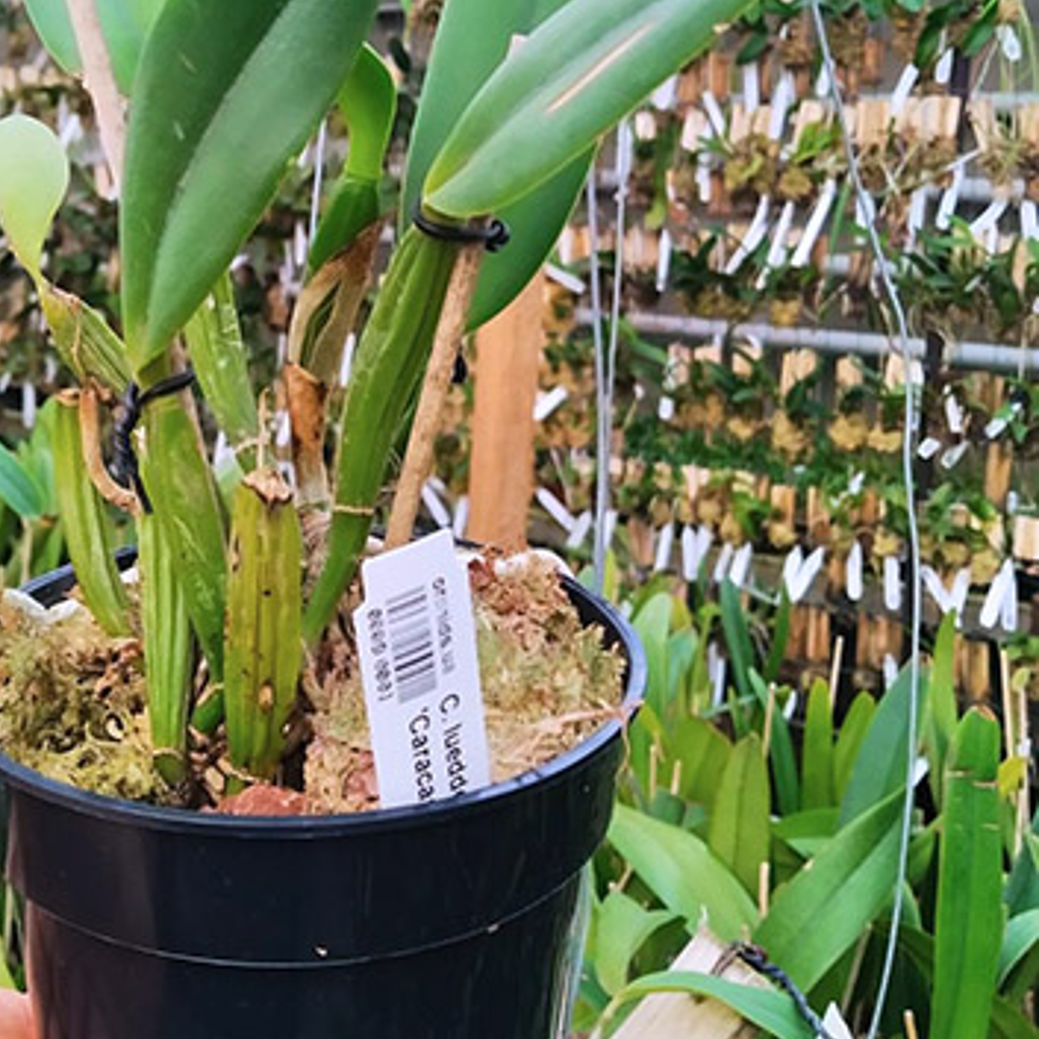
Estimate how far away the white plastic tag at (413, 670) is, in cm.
30.4
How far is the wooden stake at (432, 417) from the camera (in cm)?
33.4
